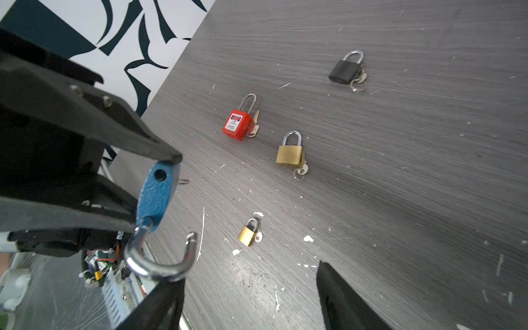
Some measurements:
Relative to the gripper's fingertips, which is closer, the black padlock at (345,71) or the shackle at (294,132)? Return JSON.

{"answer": "shackle"}

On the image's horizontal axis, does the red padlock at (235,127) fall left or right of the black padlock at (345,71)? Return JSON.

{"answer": "left"}

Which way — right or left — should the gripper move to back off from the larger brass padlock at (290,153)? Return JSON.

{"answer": "left"}

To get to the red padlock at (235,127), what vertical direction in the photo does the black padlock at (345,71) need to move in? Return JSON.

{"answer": "down"}

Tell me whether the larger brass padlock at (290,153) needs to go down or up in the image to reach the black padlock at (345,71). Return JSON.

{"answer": "up"}

